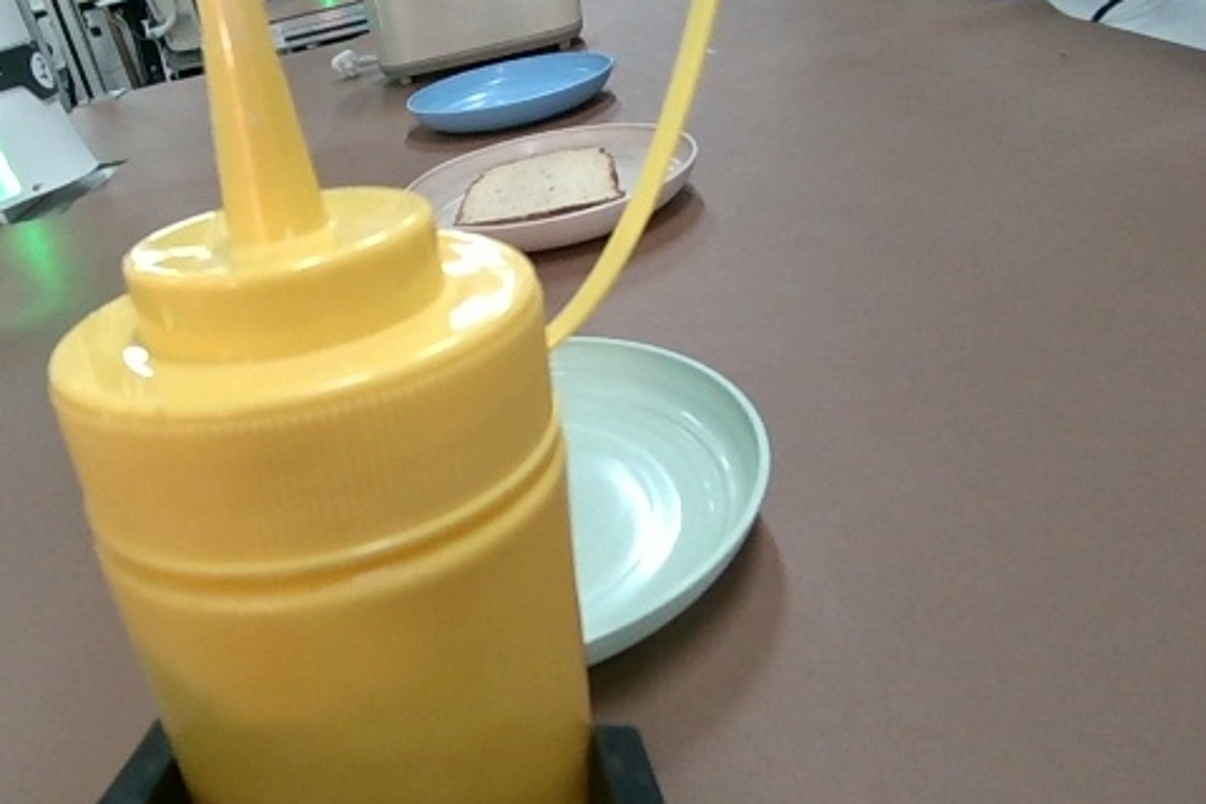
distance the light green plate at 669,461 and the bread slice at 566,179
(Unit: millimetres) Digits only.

340

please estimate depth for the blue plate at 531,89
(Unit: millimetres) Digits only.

928

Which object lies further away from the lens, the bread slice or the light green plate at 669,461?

bread slice

